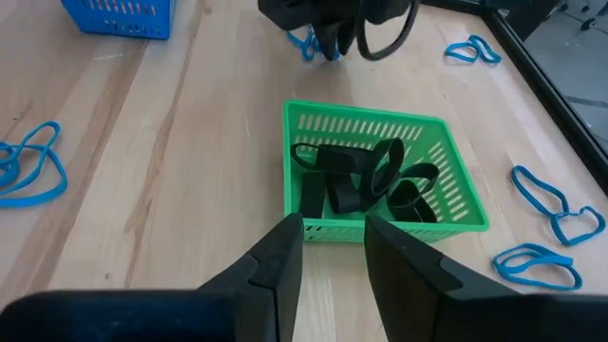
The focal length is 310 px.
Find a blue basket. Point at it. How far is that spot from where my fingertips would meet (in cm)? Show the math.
Where the fingertips would meet: pixel (336, 225), depth ≈ 10.9 cm
Blue basket: pixel (131, 18), depth ≈ 31.8 cm
Forward = object depth - fingertip depth = 31.8 - 10.9 = 20.9 cm
Right of the fingertips ≈ -19.3 cm
Down from the fingertips ≈ -17.9 cm
Total distance = √(forward² + right² + down²) = √(20.9² + (-19.3)² + (-17.9)²) = 33.6 cm
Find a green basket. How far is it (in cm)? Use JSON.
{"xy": [317, 123], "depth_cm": 26.9}
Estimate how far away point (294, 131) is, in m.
0.272
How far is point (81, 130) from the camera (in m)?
0.260
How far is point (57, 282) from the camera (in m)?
0.194
